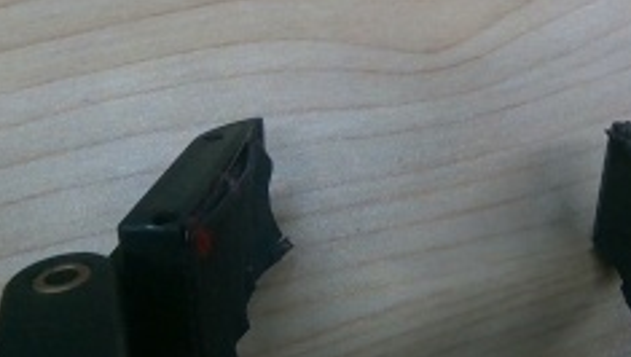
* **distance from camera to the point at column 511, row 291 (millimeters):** 113
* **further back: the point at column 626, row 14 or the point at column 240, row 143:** point at column 626, row 14
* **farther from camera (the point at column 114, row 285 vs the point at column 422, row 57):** point at column 422, row 57
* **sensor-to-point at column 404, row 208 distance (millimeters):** 120
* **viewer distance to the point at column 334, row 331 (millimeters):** 113
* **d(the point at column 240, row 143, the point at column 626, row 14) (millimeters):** 102
